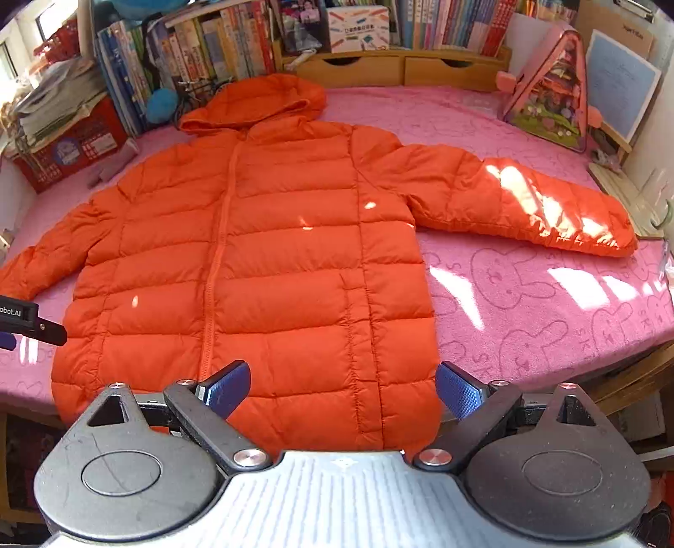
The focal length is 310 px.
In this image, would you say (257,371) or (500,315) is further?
(500,315)

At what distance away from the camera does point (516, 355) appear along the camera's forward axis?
272 mm

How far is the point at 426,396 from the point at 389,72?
60.3cm

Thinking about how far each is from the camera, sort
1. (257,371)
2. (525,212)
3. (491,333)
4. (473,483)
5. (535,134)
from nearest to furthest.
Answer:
1. (473,483)
2. (257,371)
3. (491,333)
4. (525,212)
5. (535,134)

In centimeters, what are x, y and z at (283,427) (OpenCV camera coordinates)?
(-5.0, 11.3, 23.8)

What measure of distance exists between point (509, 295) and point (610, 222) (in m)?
0.219

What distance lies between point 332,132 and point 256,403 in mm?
377

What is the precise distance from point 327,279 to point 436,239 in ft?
0.458

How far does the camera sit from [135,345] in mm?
261

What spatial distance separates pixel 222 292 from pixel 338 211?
0.498ft

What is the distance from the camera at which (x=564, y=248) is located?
1.058ft

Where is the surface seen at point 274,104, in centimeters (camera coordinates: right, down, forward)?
(-12.8, -33.9, 49.6)

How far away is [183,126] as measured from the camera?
0.432 m

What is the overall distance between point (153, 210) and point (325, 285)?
0.908 feet

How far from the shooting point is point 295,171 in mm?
380

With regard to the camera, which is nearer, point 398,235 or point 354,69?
point 398,235

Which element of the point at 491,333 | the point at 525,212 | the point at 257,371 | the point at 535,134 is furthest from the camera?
the point at 535,134

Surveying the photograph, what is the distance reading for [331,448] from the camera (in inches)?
9.36

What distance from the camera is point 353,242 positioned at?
31.6 centimetres

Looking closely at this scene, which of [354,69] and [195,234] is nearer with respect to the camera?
[195,234]

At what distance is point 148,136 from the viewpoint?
0.534 meters

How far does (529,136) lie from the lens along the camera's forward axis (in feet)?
1.535

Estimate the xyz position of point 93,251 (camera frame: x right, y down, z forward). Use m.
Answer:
(-0.350, -0.053, 0.334)
